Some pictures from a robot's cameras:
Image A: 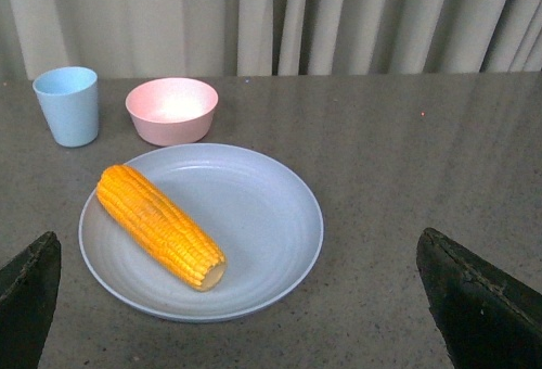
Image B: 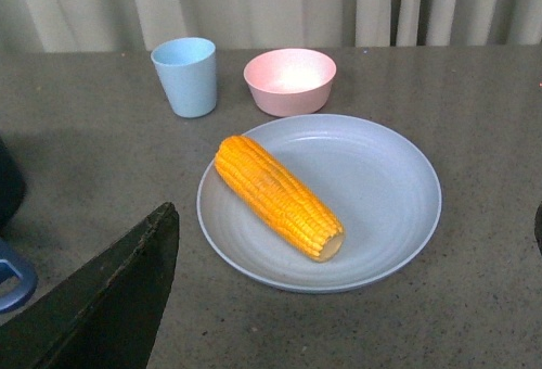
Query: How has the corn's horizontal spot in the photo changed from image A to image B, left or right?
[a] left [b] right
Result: [b]
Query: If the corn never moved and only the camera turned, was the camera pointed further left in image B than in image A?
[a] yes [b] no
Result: [a]
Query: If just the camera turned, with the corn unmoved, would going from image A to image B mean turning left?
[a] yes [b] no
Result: [a]
